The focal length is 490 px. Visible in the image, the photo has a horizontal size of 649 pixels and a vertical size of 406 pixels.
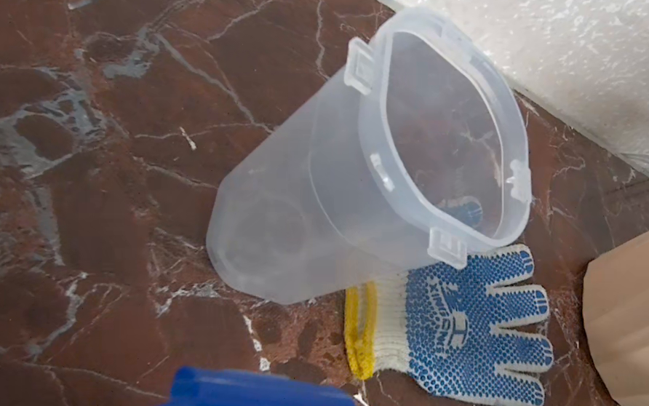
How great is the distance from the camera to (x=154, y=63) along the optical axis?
265 mm

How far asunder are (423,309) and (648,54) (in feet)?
1.325

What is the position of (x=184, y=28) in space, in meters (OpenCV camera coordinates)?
(-0.072, -0.087, 0.282)

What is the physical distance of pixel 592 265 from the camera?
459mm

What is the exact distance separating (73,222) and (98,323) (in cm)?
4.1

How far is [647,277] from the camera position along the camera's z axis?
0.389 meters

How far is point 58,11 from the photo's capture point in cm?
24.7

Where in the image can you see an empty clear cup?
(370, 172)

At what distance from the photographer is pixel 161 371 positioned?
0.223m

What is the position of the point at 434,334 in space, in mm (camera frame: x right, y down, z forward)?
(74, 81, 310)

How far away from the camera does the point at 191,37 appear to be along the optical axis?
11.13 inches

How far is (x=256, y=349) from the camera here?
0.816ft

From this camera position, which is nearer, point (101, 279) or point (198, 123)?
point (101, 279)

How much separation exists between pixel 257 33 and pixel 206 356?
0.588 feet

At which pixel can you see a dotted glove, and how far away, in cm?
[461,323], 32.5 cm

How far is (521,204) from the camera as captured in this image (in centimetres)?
17.7

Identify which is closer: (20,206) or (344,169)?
(344,169)

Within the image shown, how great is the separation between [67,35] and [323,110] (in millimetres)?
141

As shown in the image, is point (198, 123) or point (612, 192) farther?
point (612, 192)
